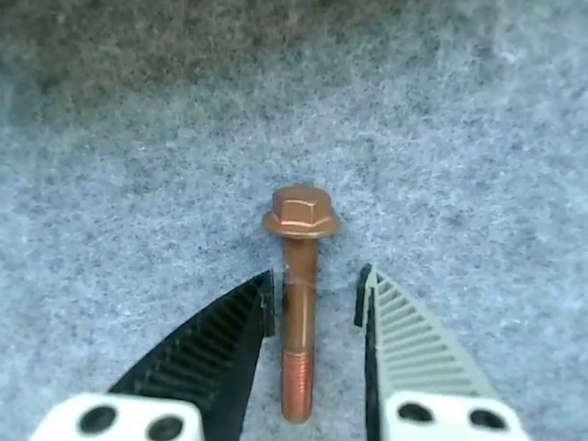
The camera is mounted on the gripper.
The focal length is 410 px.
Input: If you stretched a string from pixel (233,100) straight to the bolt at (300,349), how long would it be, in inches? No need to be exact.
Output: around 3 inches
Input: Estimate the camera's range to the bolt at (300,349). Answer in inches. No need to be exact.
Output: around 5 inches
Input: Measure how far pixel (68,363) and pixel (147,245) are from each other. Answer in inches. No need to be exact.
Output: around 2 inches
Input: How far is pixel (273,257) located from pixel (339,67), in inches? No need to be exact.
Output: around 2 inches
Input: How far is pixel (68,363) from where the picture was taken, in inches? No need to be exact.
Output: around 5 inches
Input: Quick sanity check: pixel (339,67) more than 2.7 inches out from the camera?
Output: yes
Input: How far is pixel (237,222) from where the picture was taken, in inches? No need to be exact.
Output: around 5 inches
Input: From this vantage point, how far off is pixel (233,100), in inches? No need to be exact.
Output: around 4 inches
